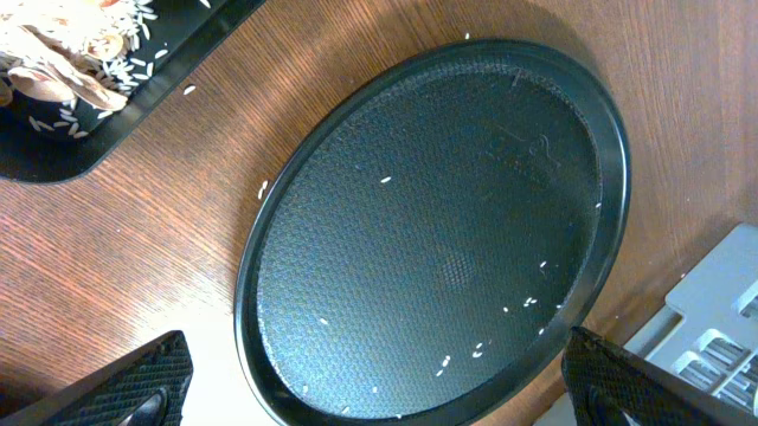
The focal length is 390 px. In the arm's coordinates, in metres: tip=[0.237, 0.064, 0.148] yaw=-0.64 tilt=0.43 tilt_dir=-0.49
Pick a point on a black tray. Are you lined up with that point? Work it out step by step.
Black tray: at (45, 157)
Where the gripper would land: (275, 183)
Offset right in the picture: about -0.099 m
Offset up in the picture: about 0.025 m
Picture right, in the arm's axes = (cos(yaw), sin(yaw)) = (cos(-0.64), sin(-0.64)) = (0.802, -0.597)
Picture up, in the arm's axes = (-sin(yaw), cos(yaw)) = (0.597, 0.802)
Move = offset right * picture right + offset up * picture up = -0.099 * (0.802, -0.597) + 0.025 * (0.597, 0.802) = (-0.064, 0.079) m
New position = tip + move = (0.237, 0.064) + (-0.064, 0.079) = (0.173, 0.143) m
Distance to move = sqrt((-0.064)^2 + 0.079^2) = 0.102 m
Lined up (within 0.02 m)? 0.102 >= 0.02, so no
